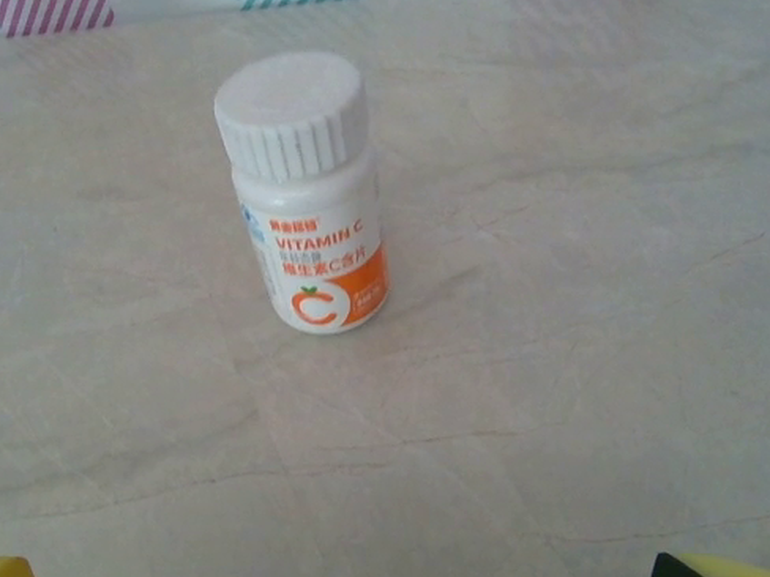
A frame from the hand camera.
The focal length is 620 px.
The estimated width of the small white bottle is 4.0 cm.
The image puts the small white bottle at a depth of 16.1 cm.
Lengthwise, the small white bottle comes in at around 8.9 cm.
